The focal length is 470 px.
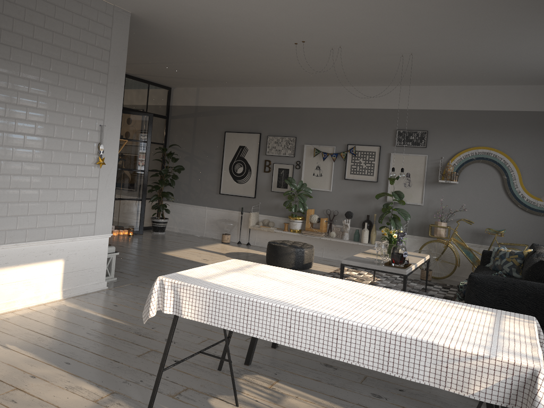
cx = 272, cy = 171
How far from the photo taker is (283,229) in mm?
8348

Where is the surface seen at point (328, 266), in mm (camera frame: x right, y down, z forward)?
(882, 1495, 7393)

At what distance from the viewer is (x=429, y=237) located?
7.41 meters

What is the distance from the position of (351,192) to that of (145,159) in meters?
3.88

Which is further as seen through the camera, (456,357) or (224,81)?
(224,81)

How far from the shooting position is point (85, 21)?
458cm

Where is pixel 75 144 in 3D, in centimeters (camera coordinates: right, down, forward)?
(-192, -26, 458)

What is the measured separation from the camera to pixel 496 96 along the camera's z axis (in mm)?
7047

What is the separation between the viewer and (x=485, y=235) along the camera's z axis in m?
7.04

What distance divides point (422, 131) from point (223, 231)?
395 centimetres

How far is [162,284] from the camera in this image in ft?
8.49

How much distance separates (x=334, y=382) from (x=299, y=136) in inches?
223

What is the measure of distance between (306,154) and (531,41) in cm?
425

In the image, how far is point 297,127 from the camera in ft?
28.1

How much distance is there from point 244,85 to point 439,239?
4.43 m

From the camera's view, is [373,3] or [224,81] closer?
[373,3]

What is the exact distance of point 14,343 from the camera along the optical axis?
343 centimetres

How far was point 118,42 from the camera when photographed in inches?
195

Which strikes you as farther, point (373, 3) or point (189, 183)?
point (189, 183)

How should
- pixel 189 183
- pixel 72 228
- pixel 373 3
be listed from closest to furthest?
1. pixel 373 3
2. pixel 72 228
3. pixel 189 183

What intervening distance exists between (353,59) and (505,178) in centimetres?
293

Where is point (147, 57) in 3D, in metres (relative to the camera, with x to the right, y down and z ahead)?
(-1.91, -1.76, 7.24)

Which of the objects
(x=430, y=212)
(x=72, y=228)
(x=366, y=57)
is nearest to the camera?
(x=72, y=228)
